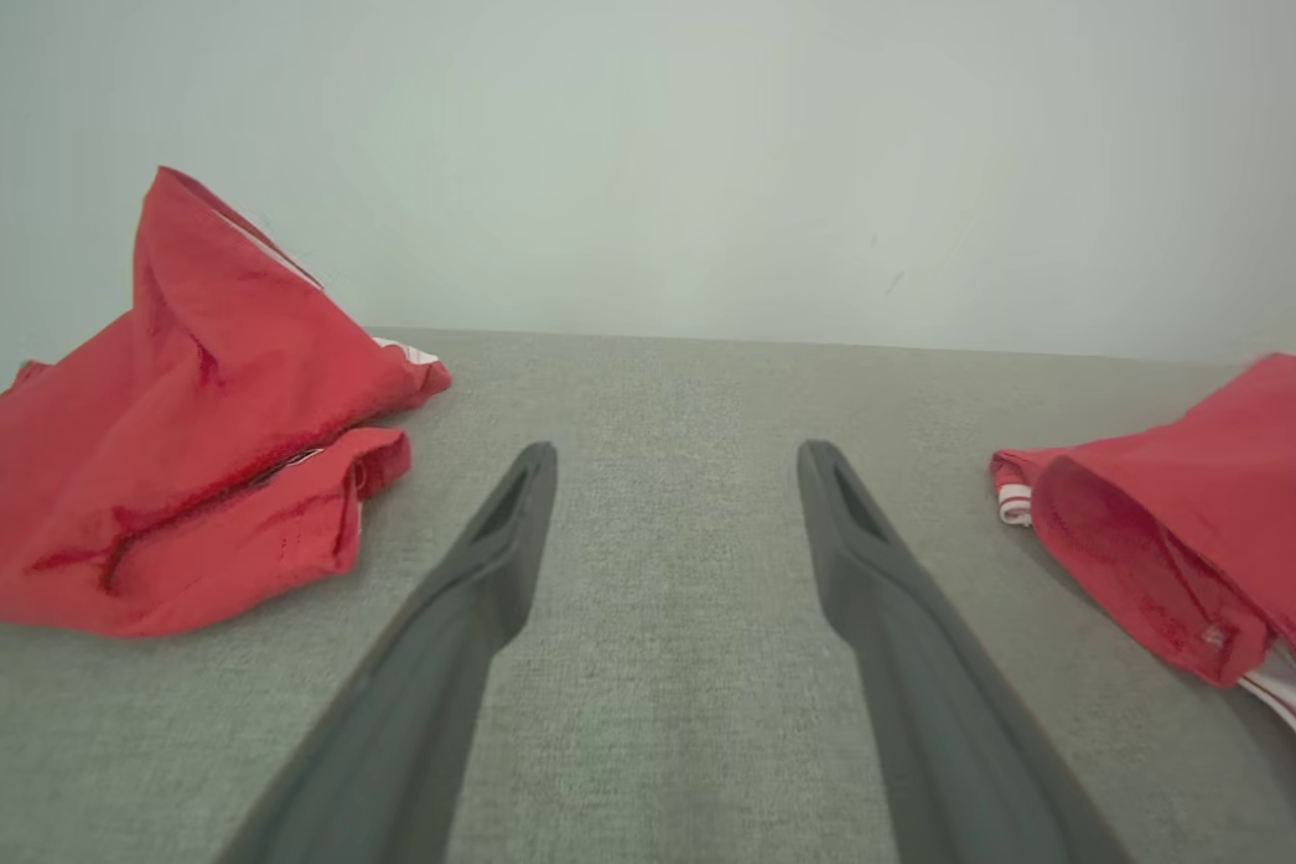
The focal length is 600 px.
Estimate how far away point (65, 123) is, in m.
0.478
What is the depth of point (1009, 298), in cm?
60.4
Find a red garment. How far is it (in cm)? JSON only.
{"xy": [105, 515], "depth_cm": 19.5}
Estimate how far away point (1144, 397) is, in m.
0.392
